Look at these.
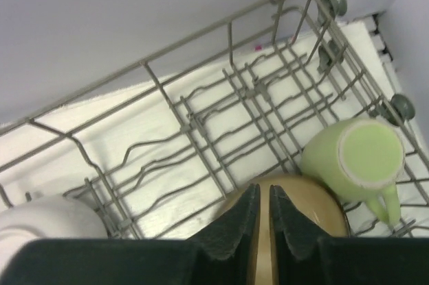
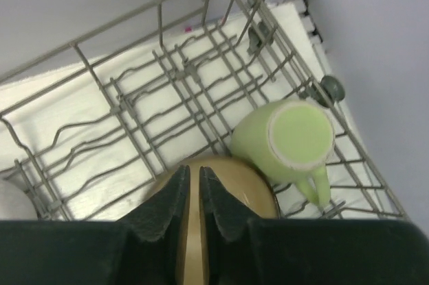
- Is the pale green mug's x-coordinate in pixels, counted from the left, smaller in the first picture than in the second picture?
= no
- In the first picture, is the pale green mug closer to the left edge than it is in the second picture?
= no
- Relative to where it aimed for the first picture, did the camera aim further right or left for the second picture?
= right
